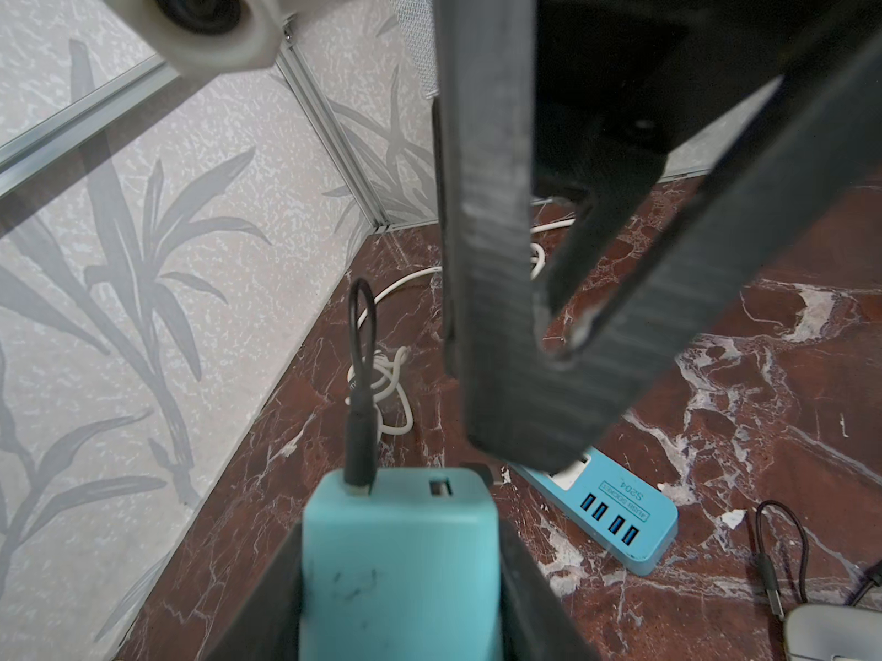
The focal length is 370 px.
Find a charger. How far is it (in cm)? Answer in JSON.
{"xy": [602, 497], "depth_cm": 27.7}
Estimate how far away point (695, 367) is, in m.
0.332
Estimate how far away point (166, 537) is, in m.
0.508
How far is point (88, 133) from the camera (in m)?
0.419
